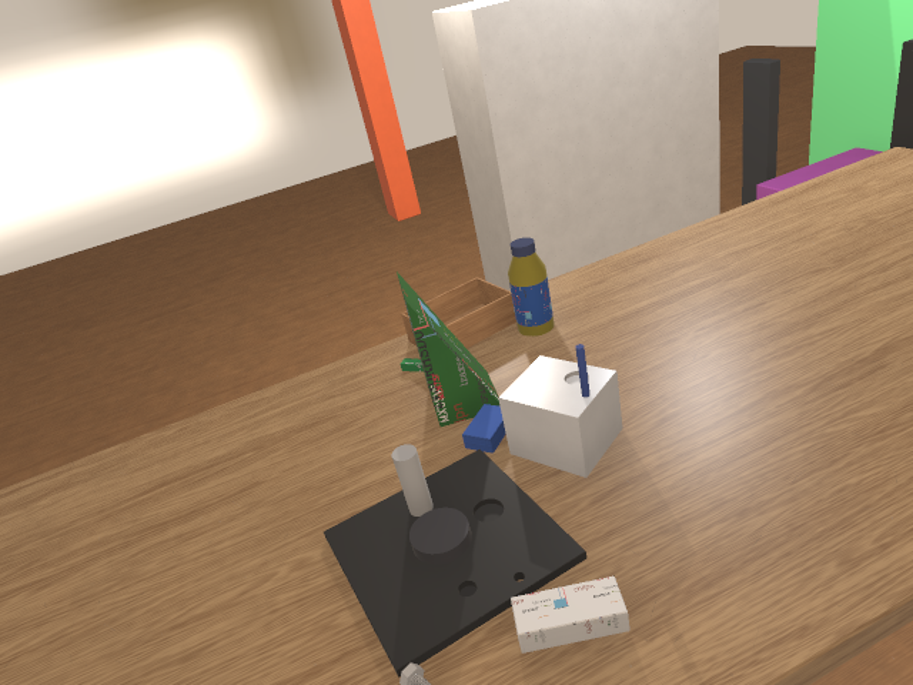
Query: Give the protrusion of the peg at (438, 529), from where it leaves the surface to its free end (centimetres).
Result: 1.3 centimeters
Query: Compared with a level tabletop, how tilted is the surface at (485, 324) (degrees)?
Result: 90 degrees
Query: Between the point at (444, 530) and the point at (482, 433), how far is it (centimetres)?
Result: 13.3 centimeters
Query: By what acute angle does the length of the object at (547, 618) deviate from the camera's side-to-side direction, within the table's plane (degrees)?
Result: 5 degrees
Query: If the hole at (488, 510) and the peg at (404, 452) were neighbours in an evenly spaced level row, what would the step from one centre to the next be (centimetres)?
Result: 6.4 centimeters
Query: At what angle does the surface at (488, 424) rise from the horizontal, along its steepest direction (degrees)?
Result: 1 degree
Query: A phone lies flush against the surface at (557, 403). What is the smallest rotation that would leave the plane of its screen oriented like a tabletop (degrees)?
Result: 0 degrees
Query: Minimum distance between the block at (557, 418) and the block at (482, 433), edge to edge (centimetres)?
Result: 1.7 centimeters
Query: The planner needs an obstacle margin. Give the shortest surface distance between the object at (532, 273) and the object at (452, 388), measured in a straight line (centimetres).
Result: 8.7 centimeters
